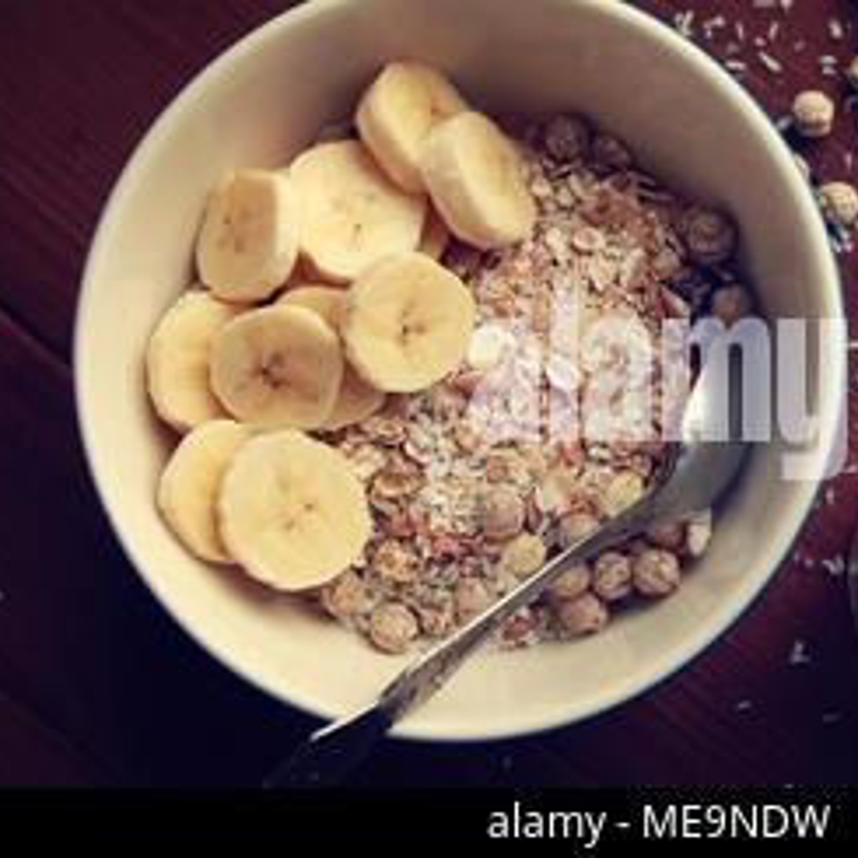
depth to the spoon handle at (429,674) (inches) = 13.3
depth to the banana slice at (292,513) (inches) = 13.5
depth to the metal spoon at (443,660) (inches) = 13.3
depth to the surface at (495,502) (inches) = 13.8
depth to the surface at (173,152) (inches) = 13.0
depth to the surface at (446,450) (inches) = 14.0
